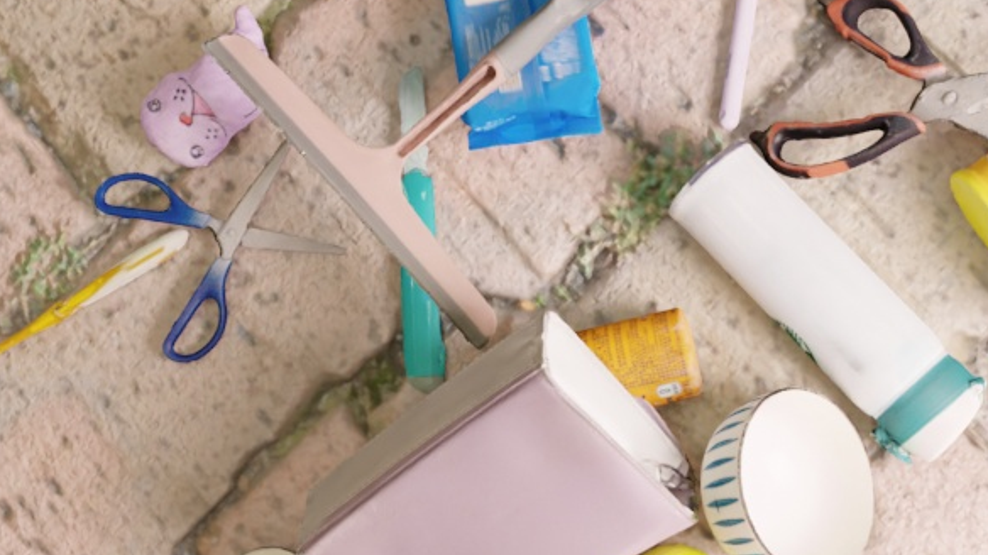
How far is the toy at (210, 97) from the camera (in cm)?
104.0
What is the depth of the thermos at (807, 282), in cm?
95.7
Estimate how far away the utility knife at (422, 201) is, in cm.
102.4
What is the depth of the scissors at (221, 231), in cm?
103.4
